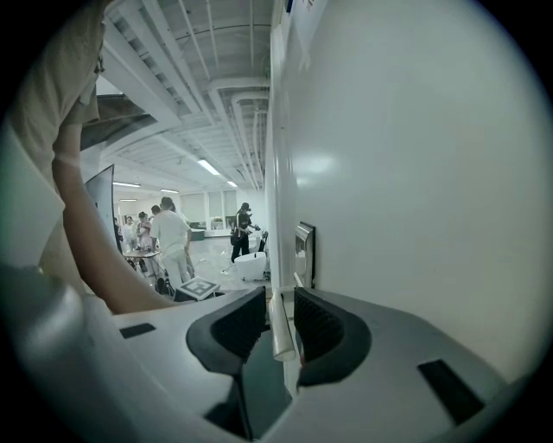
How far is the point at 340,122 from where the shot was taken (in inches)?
3.72

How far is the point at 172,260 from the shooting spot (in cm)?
161.7

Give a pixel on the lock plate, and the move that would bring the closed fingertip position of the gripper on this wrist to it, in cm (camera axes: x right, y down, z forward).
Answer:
[304,253], offset (4.9, -0.6, 8.8)

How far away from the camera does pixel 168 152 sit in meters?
2.062

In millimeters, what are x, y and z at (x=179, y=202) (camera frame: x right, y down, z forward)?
(-3488, -749, 3997)

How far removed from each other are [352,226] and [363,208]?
2.0cm

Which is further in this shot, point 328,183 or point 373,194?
point 328,183

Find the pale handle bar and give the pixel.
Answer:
(281,340)

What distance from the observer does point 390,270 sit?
0.203 feet

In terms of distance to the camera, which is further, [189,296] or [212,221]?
[212,221]

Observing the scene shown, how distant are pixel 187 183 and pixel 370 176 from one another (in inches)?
199.64

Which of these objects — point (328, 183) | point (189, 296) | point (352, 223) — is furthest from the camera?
point (189, 296)

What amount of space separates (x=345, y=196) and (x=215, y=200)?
470.2cm

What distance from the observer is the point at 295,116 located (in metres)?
0.225

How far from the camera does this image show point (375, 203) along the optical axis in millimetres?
74

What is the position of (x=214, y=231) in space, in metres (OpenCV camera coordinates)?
(-2.242, 0.303, 4.427)

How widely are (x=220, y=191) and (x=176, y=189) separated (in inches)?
62.03

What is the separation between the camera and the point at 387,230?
0.213 feet

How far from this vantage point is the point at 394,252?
0.195 feet
